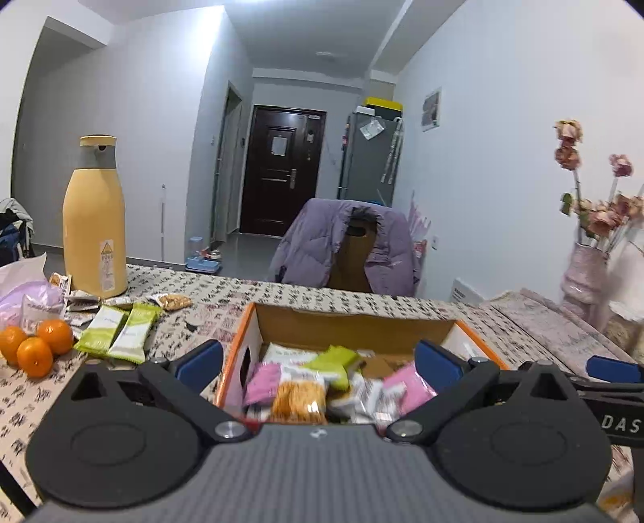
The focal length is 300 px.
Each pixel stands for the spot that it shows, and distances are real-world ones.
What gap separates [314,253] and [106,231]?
84.9 cm

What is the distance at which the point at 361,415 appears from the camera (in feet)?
0.811

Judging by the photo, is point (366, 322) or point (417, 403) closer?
point (417, 403)

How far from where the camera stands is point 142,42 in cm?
196.2

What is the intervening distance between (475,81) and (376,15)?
59.23 inches

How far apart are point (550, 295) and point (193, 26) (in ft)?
11.029

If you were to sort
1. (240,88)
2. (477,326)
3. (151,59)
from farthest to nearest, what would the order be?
(240,88) → (151,59) → (477,326)

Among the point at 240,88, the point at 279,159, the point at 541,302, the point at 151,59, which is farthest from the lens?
the point at 279,159

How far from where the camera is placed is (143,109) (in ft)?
7.166

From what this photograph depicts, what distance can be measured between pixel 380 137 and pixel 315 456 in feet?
10.485

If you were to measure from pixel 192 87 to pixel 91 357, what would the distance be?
106.74 inches

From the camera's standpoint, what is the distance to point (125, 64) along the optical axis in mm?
2012

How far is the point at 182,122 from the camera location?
228.3 centimetres

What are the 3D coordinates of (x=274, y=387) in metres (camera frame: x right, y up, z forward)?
(-0.046, -0.121, 0.288)

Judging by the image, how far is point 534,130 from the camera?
930 millimetres

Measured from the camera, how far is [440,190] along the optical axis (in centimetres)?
190.6

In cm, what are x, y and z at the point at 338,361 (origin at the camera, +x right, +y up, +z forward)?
(2.2, -10.5, 33.1)

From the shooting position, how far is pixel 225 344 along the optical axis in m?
0.420

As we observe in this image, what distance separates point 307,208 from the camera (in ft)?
4.104

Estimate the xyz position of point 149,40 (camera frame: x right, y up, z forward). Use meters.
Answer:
(-1.685, 2.264, 1.967)

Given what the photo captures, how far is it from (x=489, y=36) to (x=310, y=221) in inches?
60.53

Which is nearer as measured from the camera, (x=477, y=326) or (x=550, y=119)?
(x=477, y=326)
